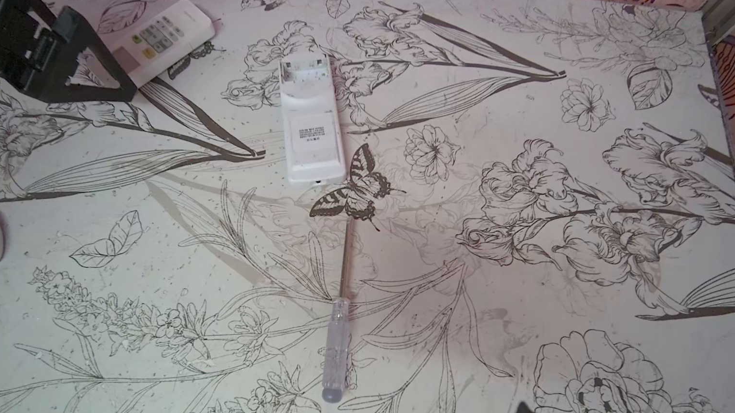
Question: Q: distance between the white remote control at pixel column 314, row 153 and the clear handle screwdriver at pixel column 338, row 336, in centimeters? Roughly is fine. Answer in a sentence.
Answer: The Euclidean distance from the white remote control at pixel column 314, row 153 to the clear handle screwdriver at pixel column 338, row 336 measures 16 cm.

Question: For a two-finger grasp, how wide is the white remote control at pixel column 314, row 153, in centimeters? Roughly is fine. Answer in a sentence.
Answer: For the white remote control at pixel column 314, row 153, the width is 5 cm.

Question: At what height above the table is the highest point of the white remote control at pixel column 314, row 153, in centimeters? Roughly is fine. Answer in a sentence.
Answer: The top of the white remote control at pixel column 314, row 153 is 2 cm above the table.

